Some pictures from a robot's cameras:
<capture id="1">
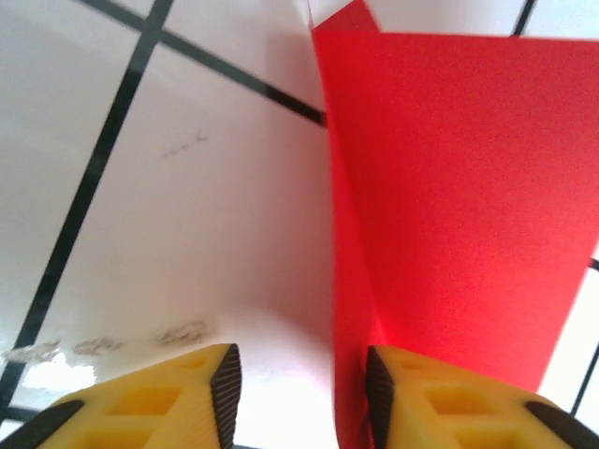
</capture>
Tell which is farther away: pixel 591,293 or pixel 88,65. pixel 591,293
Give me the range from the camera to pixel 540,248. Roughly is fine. 118 millimetres
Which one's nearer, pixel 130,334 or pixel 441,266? pixel 130,334
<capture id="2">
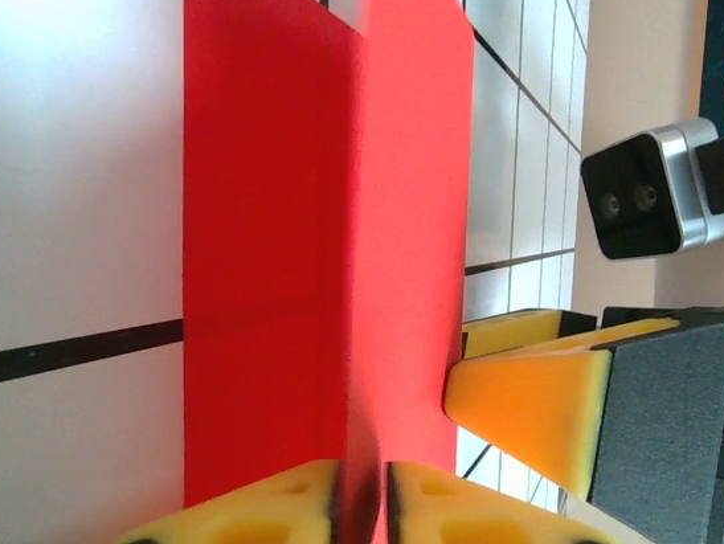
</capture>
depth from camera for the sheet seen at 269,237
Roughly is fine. 109 millimetres
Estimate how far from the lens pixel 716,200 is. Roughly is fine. 167 millimetres
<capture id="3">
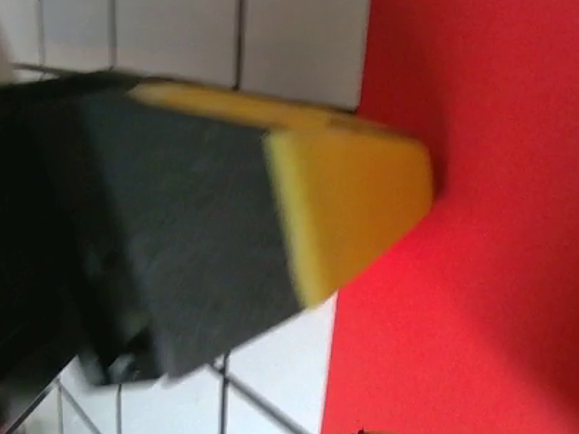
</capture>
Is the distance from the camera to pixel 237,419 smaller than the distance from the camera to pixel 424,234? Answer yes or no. no
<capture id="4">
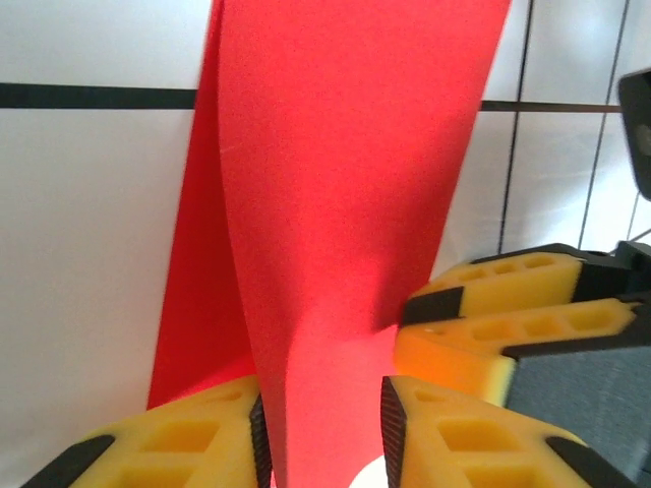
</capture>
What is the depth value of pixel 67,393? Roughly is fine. 82 millimetres
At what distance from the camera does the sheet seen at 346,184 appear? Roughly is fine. 114 millimetres
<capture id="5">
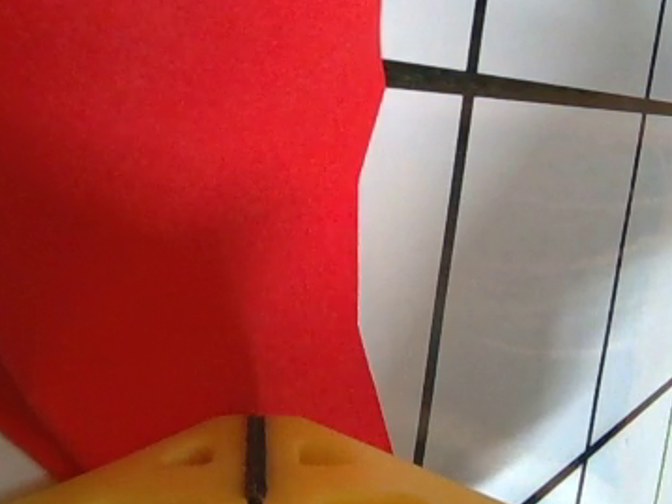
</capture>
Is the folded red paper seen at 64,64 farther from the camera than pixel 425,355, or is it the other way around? pixel 425,355
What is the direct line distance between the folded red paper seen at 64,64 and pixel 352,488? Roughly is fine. 49 millimetres
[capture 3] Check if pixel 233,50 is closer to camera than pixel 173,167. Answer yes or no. no
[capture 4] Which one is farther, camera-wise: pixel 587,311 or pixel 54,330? pixel 587,311
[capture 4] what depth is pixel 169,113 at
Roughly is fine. 82 millimetres
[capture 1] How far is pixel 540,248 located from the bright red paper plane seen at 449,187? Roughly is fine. 38 millimetres
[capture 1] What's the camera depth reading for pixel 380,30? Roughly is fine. 106 millimetres
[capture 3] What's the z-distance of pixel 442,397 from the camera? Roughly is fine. 130 millimetres
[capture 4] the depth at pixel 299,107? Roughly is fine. 98 millimetres
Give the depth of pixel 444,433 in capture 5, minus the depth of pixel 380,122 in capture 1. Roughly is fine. 43 millimetres
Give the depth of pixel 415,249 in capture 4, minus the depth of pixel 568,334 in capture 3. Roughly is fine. 39 millimetres
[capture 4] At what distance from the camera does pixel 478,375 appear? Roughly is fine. 101 millimetres
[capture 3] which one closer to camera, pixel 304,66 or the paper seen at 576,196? the paper seen at 576,196
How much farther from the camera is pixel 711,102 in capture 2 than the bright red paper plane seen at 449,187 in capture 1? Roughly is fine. 455 millimetres
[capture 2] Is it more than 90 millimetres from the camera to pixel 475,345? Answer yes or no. yes
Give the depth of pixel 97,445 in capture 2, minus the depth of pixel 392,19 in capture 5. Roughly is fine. -28 millimetres
